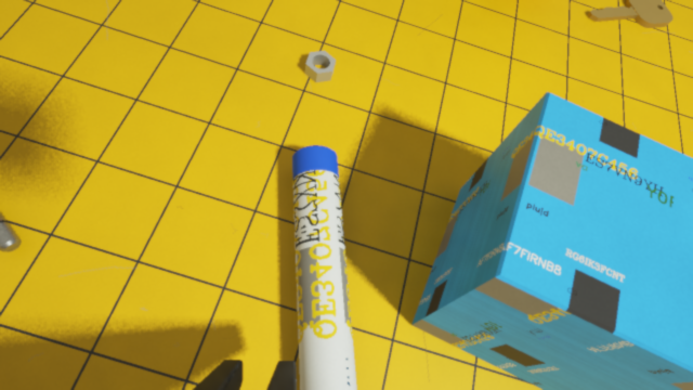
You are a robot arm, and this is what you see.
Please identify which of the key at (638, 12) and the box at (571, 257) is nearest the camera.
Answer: box
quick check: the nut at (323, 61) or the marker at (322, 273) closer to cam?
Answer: marker
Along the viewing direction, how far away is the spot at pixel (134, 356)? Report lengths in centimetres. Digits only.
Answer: 14.7
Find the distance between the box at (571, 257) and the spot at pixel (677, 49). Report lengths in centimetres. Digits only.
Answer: 23.7
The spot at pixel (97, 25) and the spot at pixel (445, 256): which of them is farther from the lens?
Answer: spot at pixel (97, 25)
